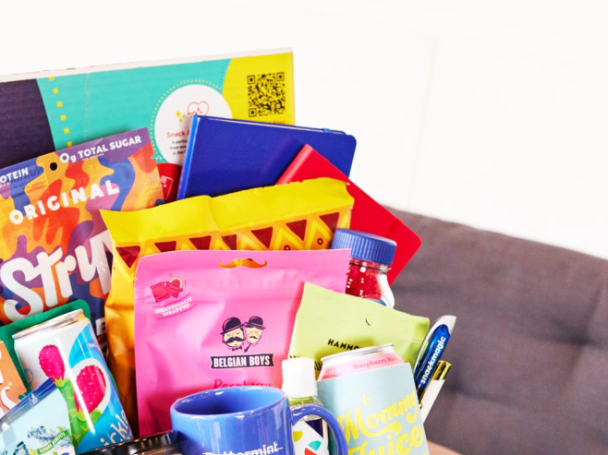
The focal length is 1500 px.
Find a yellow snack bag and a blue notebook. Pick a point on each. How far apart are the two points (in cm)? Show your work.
Yellow snack bag: pixel (212, 230), depth ≈ 100.6 cm
Blue notebook: pixel (252, 153), depth ≈ 104.1 cm
Difference across the image ≈ 6.3 cm
Depth difference = 104.1 − 100.6 = 3.5 cm
Total distance = √(difference across the image² + depth difference²) = √(6.3² + 3.5²) = 7.2 cm
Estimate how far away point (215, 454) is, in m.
0.90
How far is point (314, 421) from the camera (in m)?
0.94
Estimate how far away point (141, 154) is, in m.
1.02
